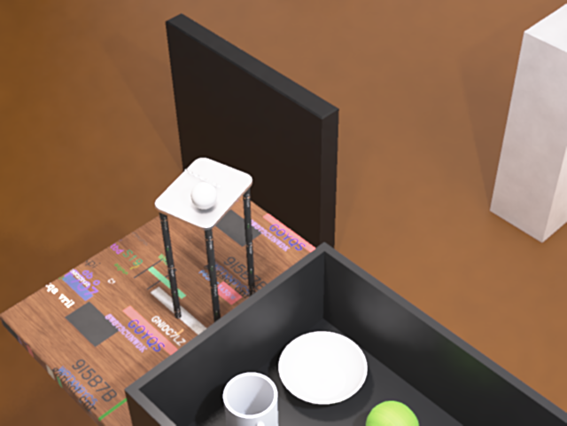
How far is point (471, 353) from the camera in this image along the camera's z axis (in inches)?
52.25

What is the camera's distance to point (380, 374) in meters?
1.508

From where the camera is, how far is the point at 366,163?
115.30 inches

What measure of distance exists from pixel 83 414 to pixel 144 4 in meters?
1.864

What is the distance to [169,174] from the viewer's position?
2907mm

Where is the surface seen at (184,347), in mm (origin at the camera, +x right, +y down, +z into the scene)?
(-142, 193, 1343)

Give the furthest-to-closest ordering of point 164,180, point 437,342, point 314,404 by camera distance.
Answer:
point 164,180
point 314,404
point 437,342

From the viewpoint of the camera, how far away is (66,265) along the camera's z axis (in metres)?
2.635

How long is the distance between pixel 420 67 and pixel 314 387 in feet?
6.635

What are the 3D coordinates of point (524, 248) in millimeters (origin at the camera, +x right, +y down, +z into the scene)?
(688, 100, 2657)

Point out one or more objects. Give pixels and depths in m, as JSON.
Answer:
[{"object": "ball", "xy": [204, 195], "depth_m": 1.378}]

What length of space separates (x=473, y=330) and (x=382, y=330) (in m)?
1.043

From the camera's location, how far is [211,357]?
1390 millimetres

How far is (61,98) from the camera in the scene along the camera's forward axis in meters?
3.194

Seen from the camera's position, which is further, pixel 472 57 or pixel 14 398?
pixel 472 57

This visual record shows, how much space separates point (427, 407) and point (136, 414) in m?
0.458

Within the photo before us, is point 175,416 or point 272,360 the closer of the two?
point 175,416

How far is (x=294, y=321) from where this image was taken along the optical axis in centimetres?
152.4
